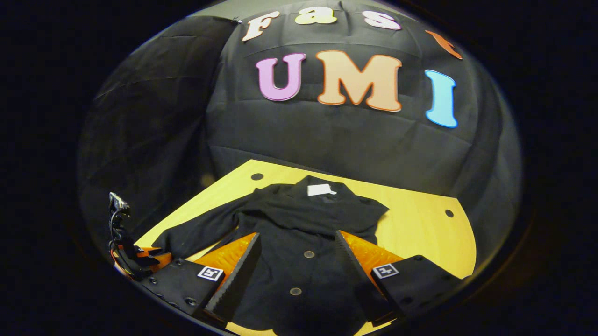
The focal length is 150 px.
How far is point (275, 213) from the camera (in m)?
0.347
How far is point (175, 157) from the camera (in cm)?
67.4
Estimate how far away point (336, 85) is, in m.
0.494
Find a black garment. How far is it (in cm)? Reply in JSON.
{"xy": [295, 218], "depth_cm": 33.3}
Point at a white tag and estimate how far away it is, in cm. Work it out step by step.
Position in the image: (318, 189)
Edge pixels: (307, 190), (330, 189)
Apparent size = √((330 - 307)² + (190 - 189)²) = 23 px
Real size ≈ 7.9 cm
Distance = focal length · real size / apparent size = 150 · 7.9 / 23 = 51.5 cm
